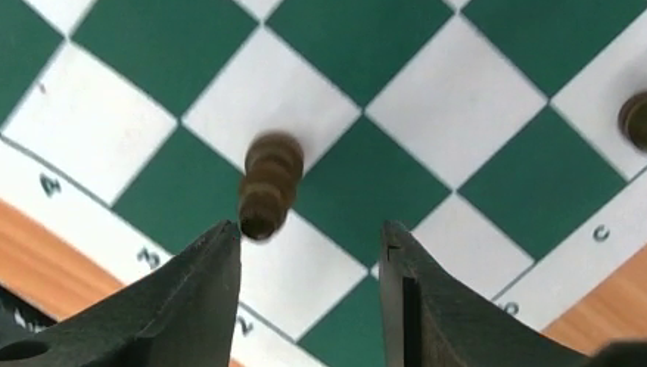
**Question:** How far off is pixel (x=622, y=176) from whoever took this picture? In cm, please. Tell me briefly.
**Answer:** Roughly 18.5 centimeters.

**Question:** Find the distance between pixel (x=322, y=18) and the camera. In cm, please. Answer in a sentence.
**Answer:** That's 16.7 centimeters.

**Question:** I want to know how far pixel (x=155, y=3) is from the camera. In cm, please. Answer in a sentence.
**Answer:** The depth is 16.6 centimeters.

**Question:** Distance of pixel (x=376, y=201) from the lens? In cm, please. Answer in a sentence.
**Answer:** Its depth is about 19.0 centimeters.

